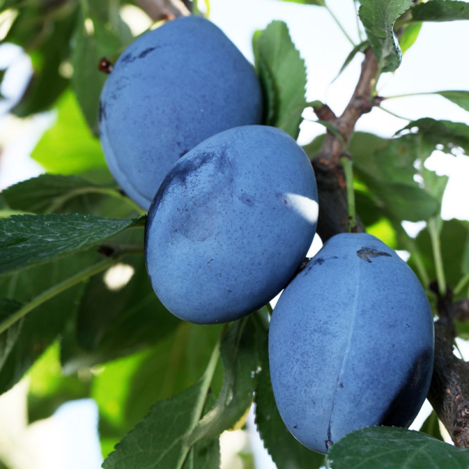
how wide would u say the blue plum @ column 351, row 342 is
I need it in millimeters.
35
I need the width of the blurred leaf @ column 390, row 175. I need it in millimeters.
27
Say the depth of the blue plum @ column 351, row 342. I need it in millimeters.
197
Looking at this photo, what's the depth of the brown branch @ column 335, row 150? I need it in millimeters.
252
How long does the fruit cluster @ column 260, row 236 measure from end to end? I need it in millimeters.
100
